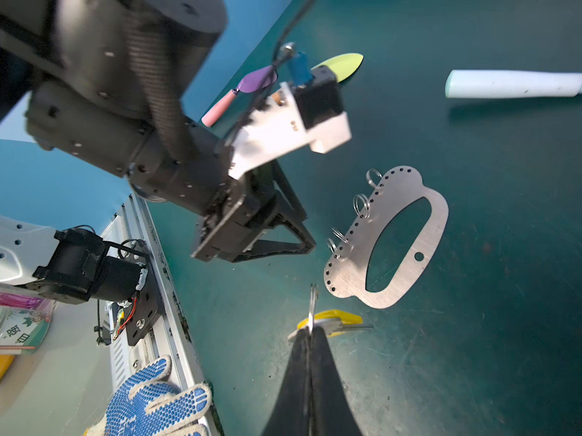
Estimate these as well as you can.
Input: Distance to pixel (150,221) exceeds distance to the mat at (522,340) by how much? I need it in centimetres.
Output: 40.1 centimetres.
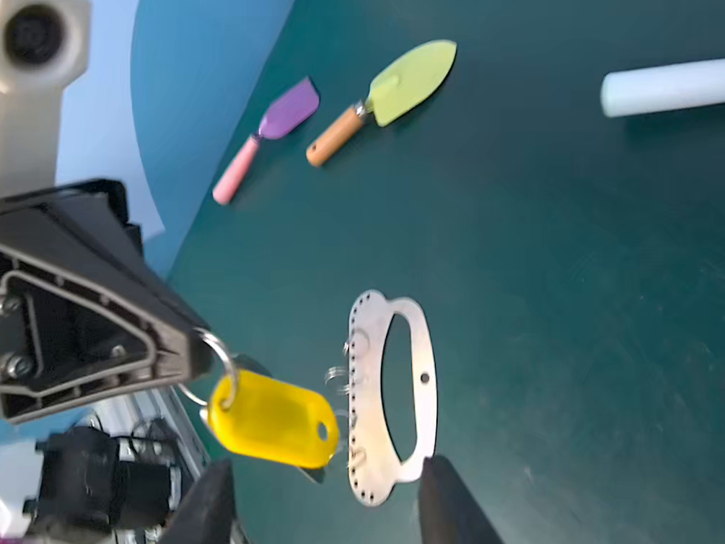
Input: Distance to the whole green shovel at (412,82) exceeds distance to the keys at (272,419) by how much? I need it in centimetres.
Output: 31.6 centimetres.
